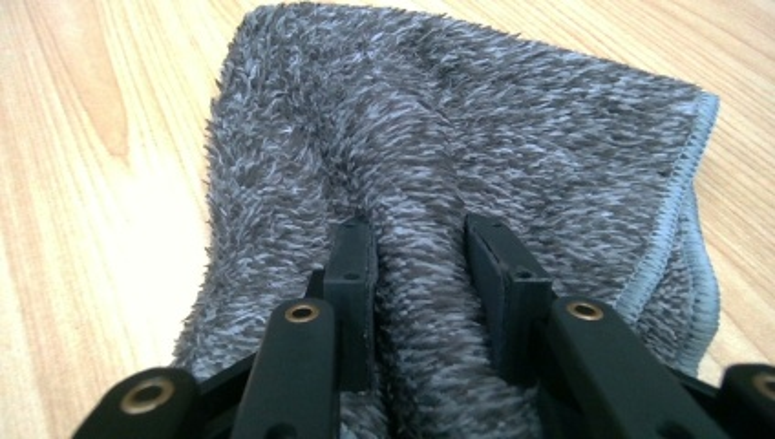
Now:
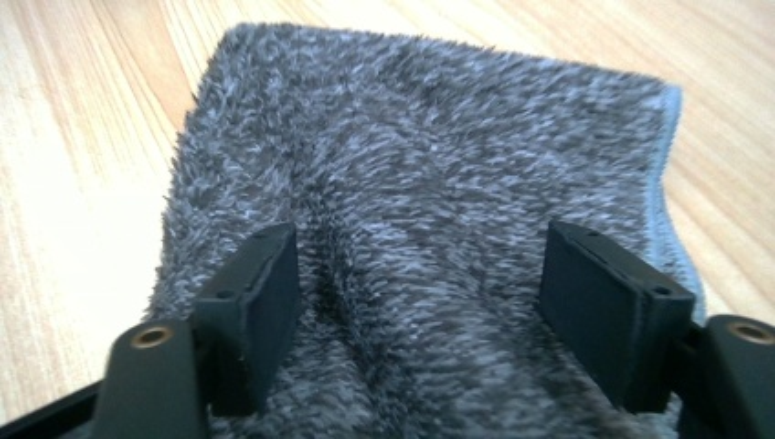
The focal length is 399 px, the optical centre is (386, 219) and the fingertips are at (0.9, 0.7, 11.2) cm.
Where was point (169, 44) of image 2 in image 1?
[105, 58]
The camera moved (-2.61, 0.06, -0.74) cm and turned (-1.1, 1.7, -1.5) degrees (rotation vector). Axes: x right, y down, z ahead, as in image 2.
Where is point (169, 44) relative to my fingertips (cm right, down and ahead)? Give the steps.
Match in image 1: (105, 58)
Lens distortion: small
Without the rotation = (105, 58) rotated by (1.1, -1.7, 1.5) degrees = (89, 38)
Parallax in x = 89 - 169 = -80 px
Pixels from centre = 89 - 386 = -297 px
Depth = (focal length * move right - pixels from centre * move ahead) / parallax = (399 * (-2.61) - (-297) * (-0.74)) / (-80) = (-1041.39 - 219.78) / (-80) = -1261.17 / (-80) = 15.8 cm
Right of the camera = (x - centre x) * depth / focal length = (169 - 386) * 15.8 / 399 = -8.6 cm
Down from the camera = (y - centre y) * depth / focal length = (44 - 219) * 15.8 / 399 = -6.9 cm
Offset = (right, down, depth) - fingertips = (-8.6, -6.9, 15.8) - (0.9, 0.7, 11.2) = (-9.5, -7.6, 4.6) cm
Between the fingers? no
